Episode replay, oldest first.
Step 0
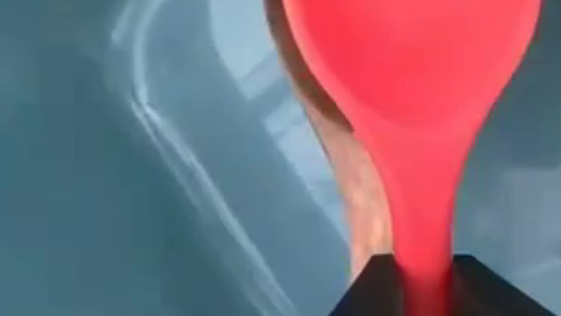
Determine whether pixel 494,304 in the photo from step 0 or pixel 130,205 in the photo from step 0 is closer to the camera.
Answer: Pixel 494,304 in the photo from step 0
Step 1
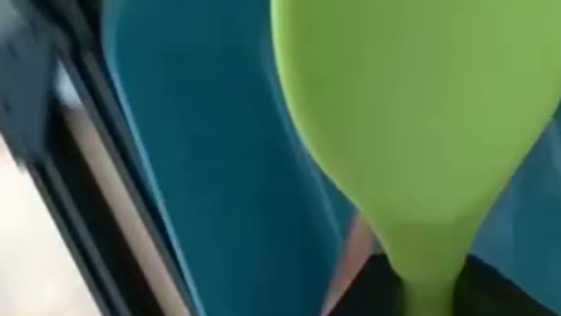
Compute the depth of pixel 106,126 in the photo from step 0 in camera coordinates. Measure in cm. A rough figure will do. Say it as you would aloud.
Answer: Sixteen centimetres
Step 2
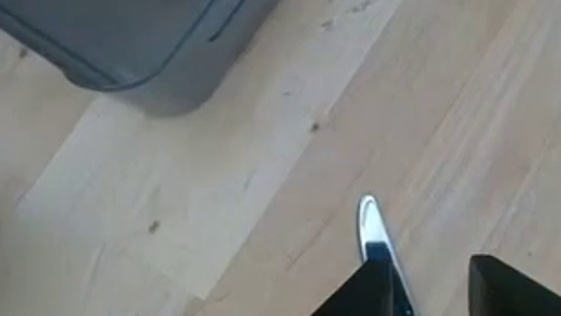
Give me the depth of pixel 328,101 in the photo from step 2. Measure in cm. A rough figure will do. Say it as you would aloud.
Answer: Twenty-eight centimetres
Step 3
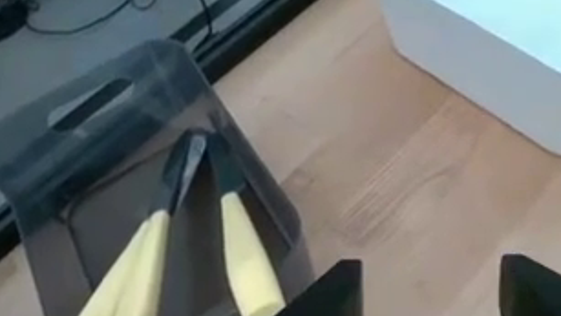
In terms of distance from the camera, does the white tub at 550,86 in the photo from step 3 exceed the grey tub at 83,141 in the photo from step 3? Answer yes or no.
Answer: No
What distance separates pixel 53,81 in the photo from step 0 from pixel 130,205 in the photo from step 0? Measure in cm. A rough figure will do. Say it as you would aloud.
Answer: Three centimetres
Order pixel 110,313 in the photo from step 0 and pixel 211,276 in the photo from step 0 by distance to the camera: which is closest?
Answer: Pixel 110,313 in the photo from step 0
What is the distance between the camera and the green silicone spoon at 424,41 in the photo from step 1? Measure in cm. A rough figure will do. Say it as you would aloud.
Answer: Eight centimetres
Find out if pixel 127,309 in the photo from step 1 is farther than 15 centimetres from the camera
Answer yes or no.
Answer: Yes
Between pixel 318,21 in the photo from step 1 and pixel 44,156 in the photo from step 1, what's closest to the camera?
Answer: Pixel 318,21 in the photo from step 1
